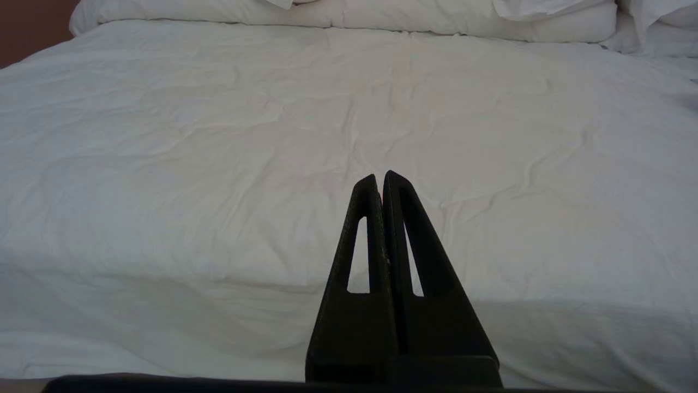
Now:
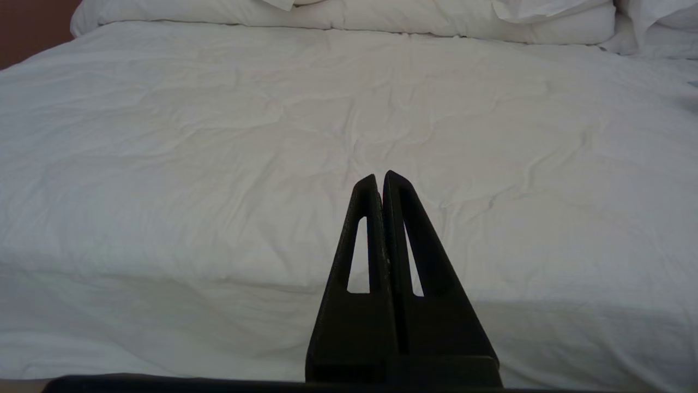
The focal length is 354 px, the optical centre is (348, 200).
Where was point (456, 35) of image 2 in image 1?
[456, 33]
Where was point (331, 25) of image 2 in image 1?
[331, 23]
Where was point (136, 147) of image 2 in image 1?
[135, 147]
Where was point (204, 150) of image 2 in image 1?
[203, 150]
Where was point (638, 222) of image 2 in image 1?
[639, 221]
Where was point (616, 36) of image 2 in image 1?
[617, 34]
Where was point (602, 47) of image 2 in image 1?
[603, 45]
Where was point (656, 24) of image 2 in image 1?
[658, 22]
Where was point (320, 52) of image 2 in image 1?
[320, 50]
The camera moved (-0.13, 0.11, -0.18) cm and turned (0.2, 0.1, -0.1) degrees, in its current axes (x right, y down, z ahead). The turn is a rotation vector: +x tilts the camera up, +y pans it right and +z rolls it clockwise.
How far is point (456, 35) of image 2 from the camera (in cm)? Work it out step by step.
In image 1: (456, 33)
Lens distortion: small
Without the rotation = (456, 33) rotated by (-0.2, -0.1, 0.1) degrees = (455, 35)
Shift in x = 455 - 456 = -1 px, too small to triangulate
Estimated depth ≈ 113.6 cm
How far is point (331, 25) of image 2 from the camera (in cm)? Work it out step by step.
In image 1: (331, 23)
Lens distortion: small
Without the rotation = (331, 23) rotated by (-0.2, -0.1, 0.1) degrees = (331, 24)
Shift in y = 24 - 25 = -1 px, too small to triangulate
Estimated depth ≈ 111.7 cm
